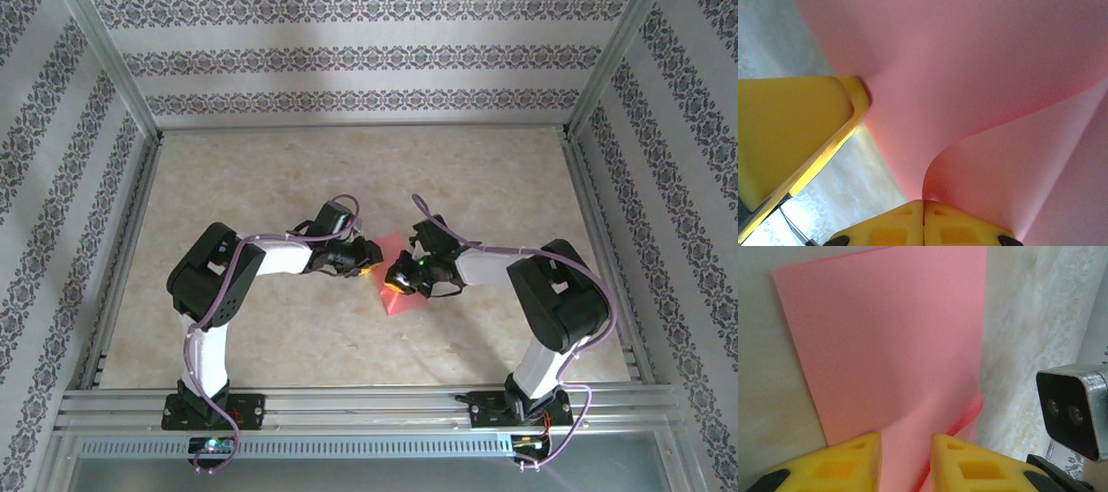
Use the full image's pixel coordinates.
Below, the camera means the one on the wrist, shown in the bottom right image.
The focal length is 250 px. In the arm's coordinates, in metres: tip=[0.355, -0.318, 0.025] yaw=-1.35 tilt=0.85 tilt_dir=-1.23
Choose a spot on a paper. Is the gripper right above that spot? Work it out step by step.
Paper: pixel (895, 341)
Spot straight below the gripper: (890, 435)
Offset right in the picture ≈ 0.003 m
Offset up in the picture ≈ 0.038 m
Picture right, in the arm's axes = (cos(yaw), sin(yaw)) = (cos(-1.35), sin(-1.35)) = (0.219, -0.976)
Picture up, in the arm's axes = (-sin(yaw), cos(yaw)) = (0.976, 0.219)
Move = offset right × picture right + offset up × picture up = 0.003 × (0.219, -0.976) + 0.038 × (0.976, 0.219) = (0.038, 0.005) m
New position = tip + move = (0.355, -0.318) + (0.038, 0.005) = (0.393, -0.313) m
Length of the move = √(0.038² + 0.005²) = 0.038 m
Lined up (within 0.02 m)? 0.038 ≥ 0.02, so no
